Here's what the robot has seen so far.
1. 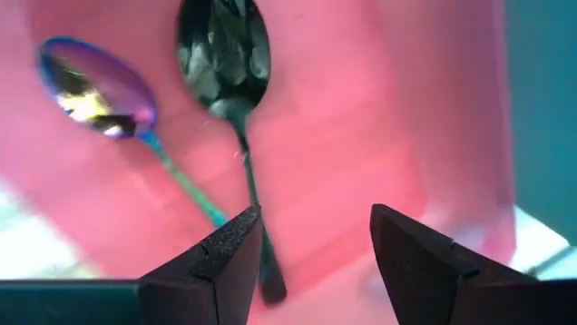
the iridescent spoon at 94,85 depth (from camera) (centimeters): 12
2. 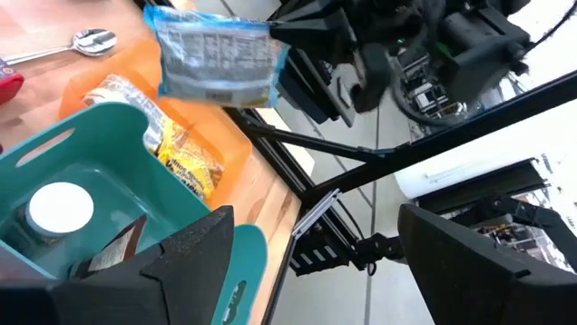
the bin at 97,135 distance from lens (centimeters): 34
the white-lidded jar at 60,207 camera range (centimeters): 24
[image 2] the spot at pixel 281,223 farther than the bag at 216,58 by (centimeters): 34
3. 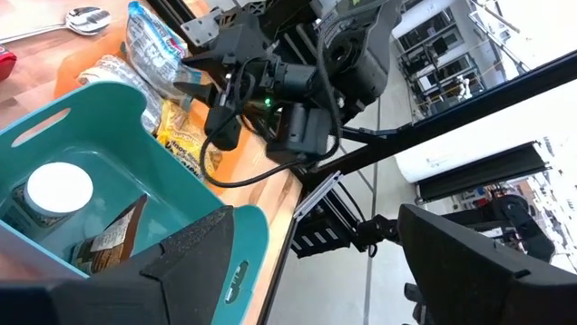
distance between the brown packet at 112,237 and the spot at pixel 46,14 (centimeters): 35
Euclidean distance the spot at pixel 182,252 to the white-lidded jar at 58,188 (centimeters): 24
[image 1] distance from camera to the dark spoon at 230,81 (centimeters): 14
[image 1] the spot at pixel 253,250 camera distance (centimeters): 9
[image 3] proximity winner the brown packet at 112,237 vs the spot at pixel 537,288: spot at pixel 537,288
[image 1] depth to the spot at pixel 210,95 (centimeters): 14
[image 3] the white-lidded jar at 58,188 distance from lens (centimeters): 24
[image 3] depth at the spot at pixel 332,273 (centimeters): 220
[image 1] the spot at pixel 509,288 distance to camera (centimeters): 5
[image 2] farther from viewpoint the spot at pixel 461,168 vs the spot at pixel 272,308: spot at pixel 461,168
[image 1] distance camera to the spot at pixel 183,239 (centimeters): 18
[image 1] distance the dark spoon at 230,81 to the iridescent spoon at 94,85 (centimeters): 6
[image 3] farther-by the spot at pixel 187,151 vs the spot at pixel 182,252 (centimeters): 38
